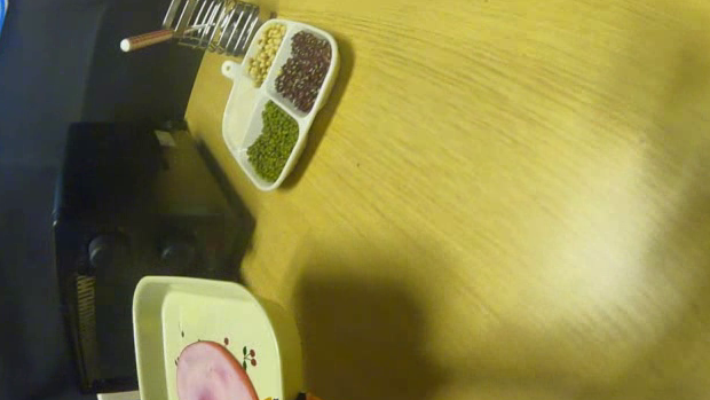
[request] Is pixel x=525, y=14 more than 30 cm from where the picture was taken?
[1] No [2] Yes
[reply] [1] No
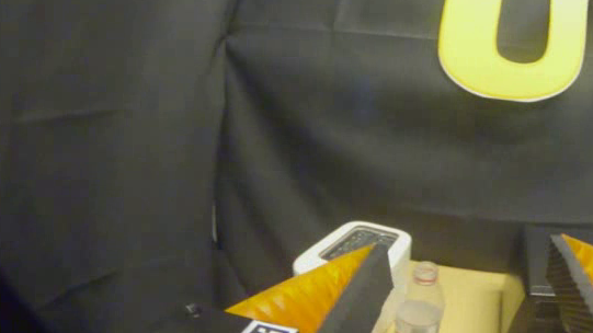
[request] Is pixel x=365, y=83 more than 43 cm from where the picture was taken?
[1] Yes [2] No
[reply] [1] Yes
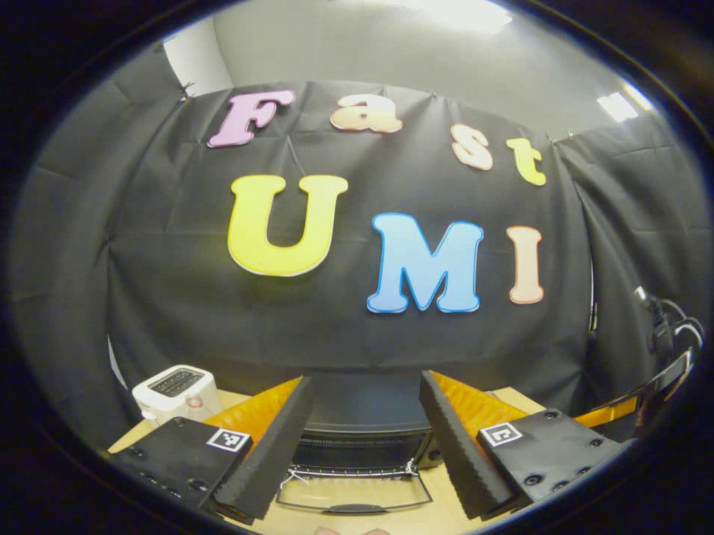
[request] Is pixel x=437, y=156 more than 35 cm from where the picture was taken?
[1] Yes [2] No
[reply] [1] Yes
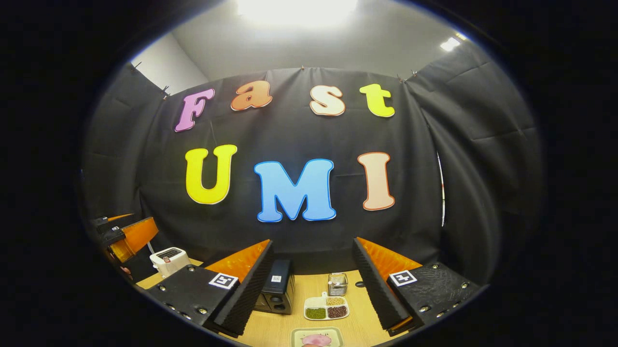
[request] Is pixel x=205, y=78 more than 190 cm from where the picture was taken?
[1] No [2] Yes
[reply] [1] No
